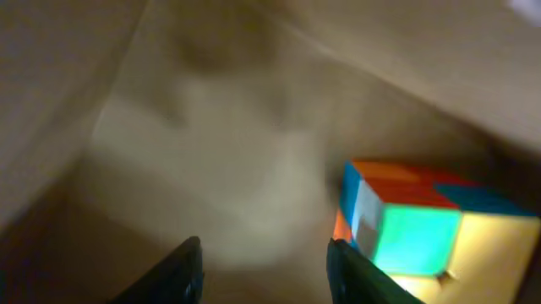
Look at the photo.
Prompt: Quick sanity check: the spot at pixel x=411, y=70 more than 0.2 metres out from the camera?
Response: No

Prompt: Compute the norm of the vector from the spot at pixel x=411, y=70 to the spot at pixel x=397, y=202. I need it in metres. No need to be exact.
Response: Roughly 0.07 metres

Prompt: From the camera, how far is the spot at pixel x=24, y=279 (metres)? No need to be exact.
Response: Roughly 0.16 metres

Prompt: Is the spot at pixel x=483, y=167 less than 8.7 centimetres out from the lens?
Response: No

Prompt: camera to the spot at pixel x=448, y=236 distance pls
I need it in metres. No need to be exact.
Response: Roughly 0.09 metres

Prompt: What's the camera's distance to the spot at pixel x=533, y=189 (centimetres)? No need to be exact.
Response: Roughly 13 centimetres

